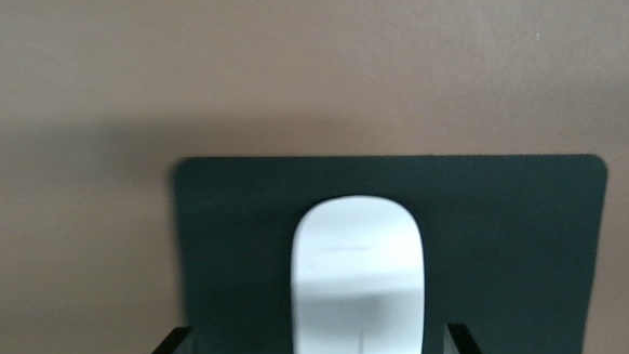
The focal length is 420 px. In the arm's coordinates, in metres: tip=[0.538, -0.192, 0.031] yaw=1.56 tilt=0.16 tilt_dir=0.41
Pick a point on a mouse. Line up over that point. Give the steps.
Mouse: pixel (357, 289)
Where the gripper would land: (322, 303)
Error right in the picture ≈ 0.016 m
Error up in the picture ≈ 0.005 m
Picture right, in the arm's axes = (cos(yaw), sin(yaw)) = (cos(1.56), sin(1.56)) = (0.011, 1.000)
Picture up, in the arm's axes = (-sin(yaw), cos(yaw)) = (-1.000, 0.011)
Move = error right × picture right + error up × picture up = 0.016 × (0.011, 1.000) + 0.005 × (-1.000, 0.011) = (-0.005, 0.016) m
Target = tip + move = (0.538, -0.192) + (-0.005, 0.016) = (0.533, -0.176) m
Length of the move = √((-0.005)² + 0.016²) = 0.017 m
Lined up to begin with (within 0.02 m)? 0.017 < 0.02, so yes
